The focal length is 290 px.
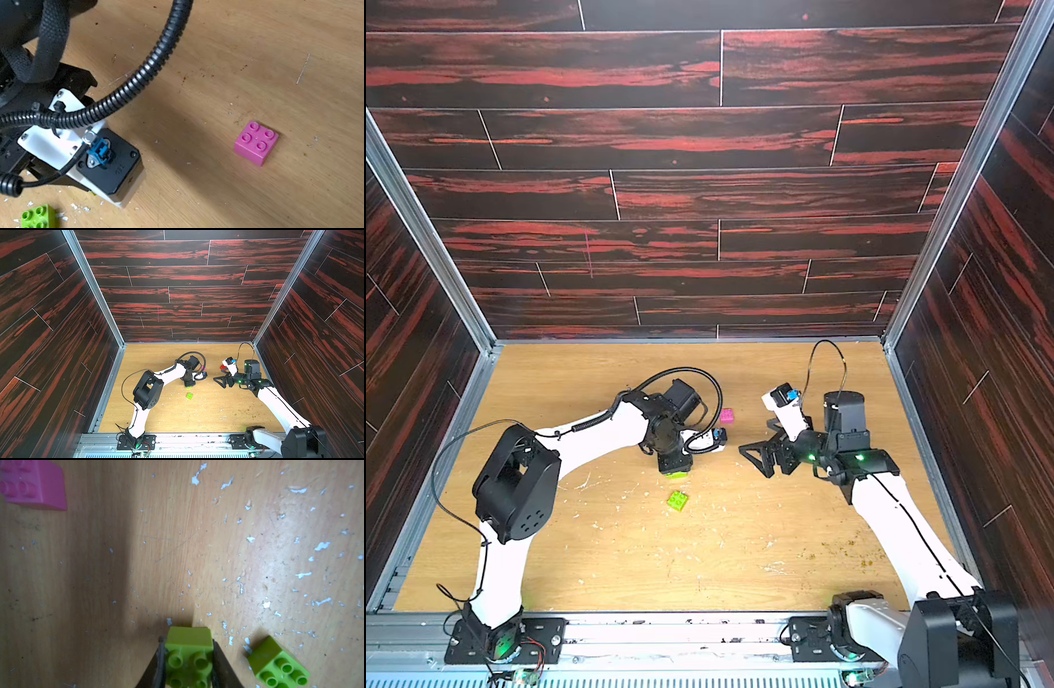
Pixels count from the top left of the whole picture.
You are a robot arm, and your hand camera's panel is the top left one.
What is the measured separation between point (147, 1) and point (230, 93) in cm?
23.2

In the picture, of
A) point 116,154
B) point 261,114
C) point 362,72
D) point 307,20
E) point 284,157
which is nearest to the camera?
point 116,154

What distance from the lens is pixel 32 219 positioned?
11.02 inches

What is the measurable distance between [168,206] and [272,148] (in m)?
0.119

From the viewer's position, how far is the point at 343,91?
0.372m

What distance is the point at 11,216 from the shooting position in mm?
298

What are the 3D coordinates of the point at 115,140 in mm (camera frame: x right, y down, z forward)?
(-44, 16, 181)

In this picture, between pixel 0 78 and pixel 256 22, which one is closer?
pixel 0 78

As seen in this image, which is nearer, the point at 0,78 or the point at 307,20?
the point at 0,78

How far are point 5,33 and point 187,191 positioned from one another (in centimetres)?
22.8

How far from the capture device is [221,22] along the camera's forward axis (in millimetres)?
454

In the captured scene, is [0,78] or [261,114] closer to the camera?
[0,78]

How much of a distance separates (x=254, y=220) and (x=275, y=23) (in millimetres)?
266

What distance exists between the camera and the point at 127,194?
0.606 ft

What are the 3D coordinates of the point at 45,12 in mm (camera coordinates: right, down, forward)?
(-68, -47, 132)

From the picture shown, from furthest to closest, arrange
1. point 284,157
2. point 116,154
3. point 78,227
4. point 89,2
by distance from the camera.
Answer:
point 284,157 → point 78,227 → point 116,154 → point 89,2

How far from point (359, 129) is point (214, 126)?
5.58 inches

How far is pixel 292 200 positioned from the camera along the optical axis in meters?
0.302

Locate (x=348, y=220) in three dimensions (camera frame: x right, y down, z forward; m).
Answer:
(0.142, 0.089, 0.291)

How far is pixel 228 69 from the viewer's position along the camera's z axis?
0.401 meters

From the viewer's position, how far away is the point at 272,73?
394 mm

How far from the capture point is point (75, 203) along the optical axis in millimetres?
304

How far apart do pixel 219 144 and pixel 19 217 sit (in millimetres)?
243
